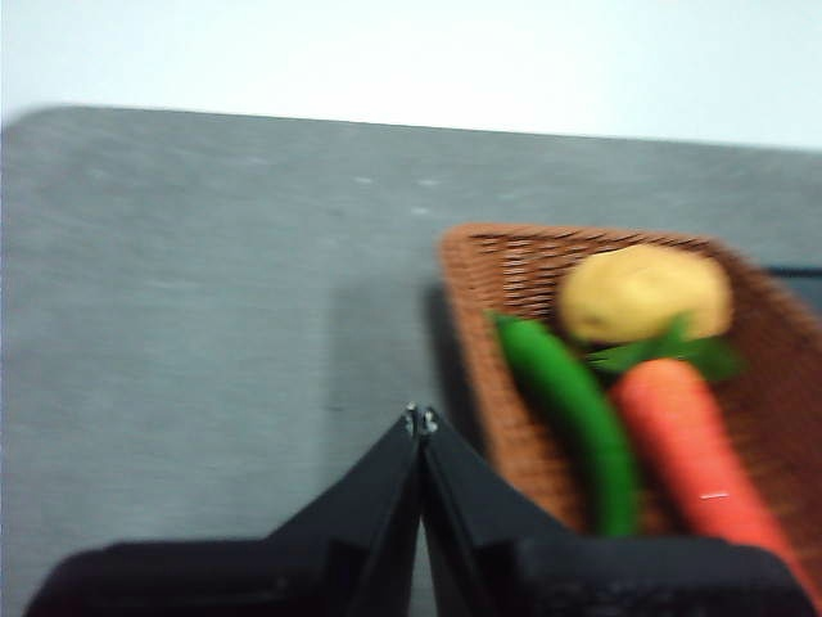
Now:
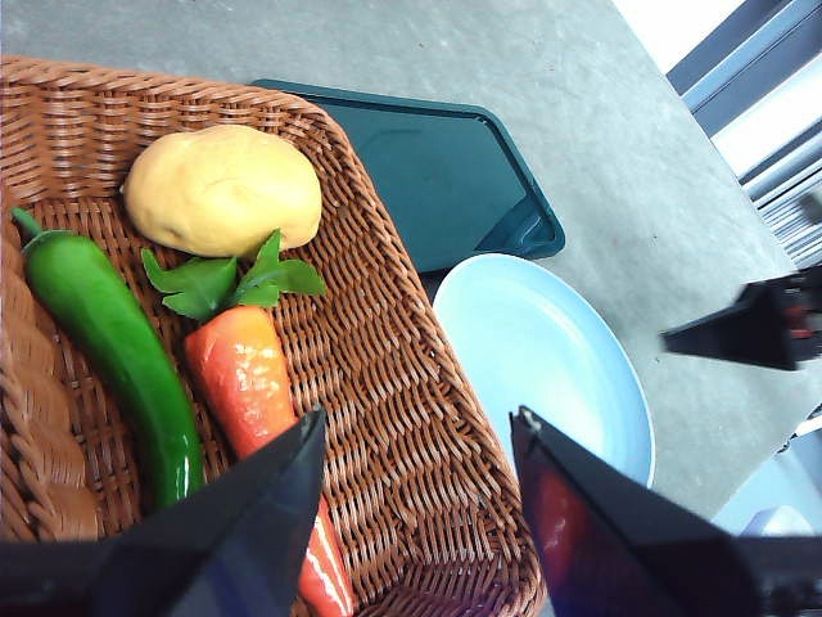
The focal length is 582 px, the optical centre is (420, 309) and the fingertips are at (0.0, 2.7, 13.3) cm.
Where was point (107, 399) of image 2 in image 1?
[554, 438]
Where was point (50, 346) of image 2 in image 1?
[513, 393]
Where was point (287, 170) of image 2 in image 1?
[689, 266]
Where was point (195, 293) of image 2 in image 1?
[620, 357]
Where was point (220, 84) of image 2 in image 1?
[621, 230]
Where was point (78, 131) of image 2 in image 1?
[525, 269]
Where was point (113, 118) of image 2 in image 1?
[548, 258]
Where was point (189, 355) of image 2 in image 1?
[618, 399]
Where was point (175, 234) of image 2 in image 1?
[598, 322]
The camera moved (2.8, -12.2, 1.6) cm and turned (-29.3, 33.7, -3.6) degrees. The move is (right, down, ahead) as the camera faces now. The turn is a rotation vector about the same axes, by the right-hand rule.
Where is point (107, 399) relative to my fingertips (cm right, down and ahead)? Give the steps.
Same point in image 1: (554, 438)
Lens distortion: small
With the camera's turn undone = (554, 438) rotated by (29.3, -33.7, 3.6) degrees = (192, 119)
Parallax in y = 119 - 399 = -280 px
Pixels from centre = 119 - 309 = -190 px
Depth = (focal length * move down - pixels from centre * move ahead) / parallax = (582 * (-12.2) - (-190) * 1.6) / (-280) = (-7100.4 - (-304)) / (-280) = -6796.4 / (-280) = 24.3 cm
Right of the camera = (x - centre x) * depth / focal length = (107 - 420) * 24.3 / 582 = -13.1 cm
Down from the camera = (y - centre y) * depth / focal length = (399 - 309) * 24.3 / 582 = 3.8 cm
From the fingertips = (right, down, depth) - fingertips = (-13.1, 3.8, 24.3) - (0.0, 2.7, 13.3) = (-13.1, 1.1, 11.0) cm
Between the fingers? no
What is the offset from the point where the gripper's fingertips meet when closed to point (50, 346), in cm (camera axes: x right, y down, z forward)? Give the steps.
Same point in image 1: (513, 393)
Lens distortion: small
With the camera's turn undone = (513, 393) rotated by (29.3, -33.7, 3.6) degrees = (143, 62)
Parallax in y = 62 - 346 = -284 px
Pixels from centre = 62 - 309 = -247 px
Depth = (focal length * move down - pixels from centre * move ahead) / parallax = (582 * (-12.2) - (-247) * 1.6) / (-284) = (-7100.4 - (-395.2)) / (-284) = -6705.2 / (-284) = 23.6 cm
Right of the camera = (x - centre x) * depth / focal length = (50 - 420) * 23.6 / 582 = -15.0 cm
Down from the camera = (y - centre y) * depth / focal length = (346 - 309) * 23.6 / 582 = 1.5 cm
From the fingertips = (right, down, depth) - fingertips = (-15.0, 1.5, 23.6) - (0.0, 2.7, 13.3) = (-15.0, -1.2, 10.3) cm
Between the fingers? no
